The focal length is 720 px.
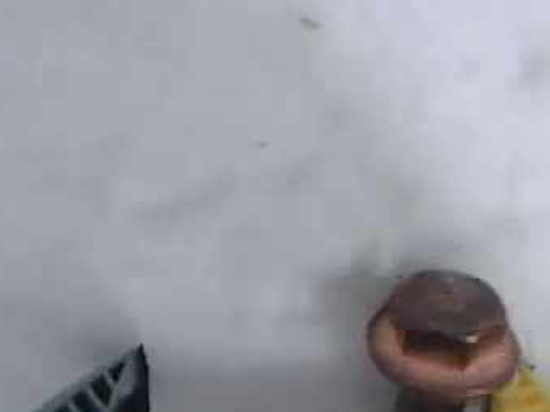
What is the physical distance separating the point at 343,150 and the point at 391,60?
15 millimetres

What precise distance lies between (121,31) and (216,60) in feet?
0.05

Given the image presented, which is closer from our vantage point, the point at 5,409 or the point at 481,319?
the point at 481,319

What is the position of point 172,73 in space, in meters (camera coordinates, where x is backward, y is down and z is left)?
(-0.109, -0.020, 0.015)

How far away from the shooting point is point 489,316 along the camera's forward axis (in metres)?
0.10

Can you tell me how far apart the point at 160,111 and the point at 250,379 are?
0.05m

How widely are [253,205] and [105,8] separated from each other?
0.04 meters

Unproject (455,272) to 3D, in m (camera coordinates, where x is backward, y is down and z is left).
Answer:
(-0.118, 0.011, -0.028)

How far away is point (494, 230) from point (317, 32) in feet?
0.14

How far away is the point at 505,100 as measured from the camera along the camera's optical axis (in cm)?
11.0

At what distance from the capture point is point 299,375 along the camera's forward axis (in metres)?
0.13

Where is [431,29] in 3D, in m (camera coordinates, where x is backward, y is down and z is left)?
(-0.106, -0.024, -0.022)

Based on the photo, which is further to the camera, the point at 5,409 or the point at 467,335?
the point at 5,409

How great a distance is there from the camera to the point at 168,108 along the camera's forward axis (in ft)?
0.36

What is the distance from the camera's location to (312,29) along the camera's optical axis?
0.349ft

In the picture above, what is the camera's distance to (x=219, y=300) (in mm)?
124

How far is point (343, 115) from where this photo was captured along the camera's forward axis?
0.364 feet

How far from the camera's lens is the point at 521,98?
11.0 cm

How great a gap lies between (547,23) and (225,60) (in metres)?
0.04

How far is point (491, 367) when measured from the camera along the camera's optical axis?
10.1 centimetres
